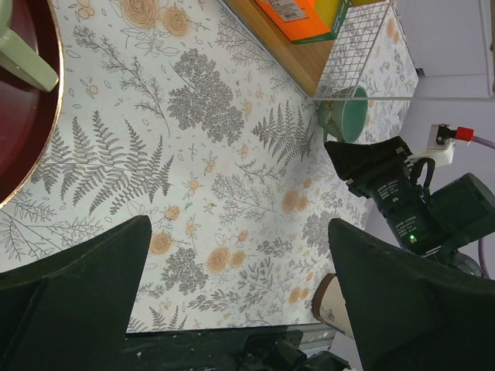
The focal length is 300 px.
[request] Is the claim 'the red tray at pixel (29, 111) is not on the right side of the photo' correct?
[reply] yes
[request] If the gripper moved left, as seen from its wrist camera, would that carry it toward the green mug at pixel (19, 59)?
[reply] yes
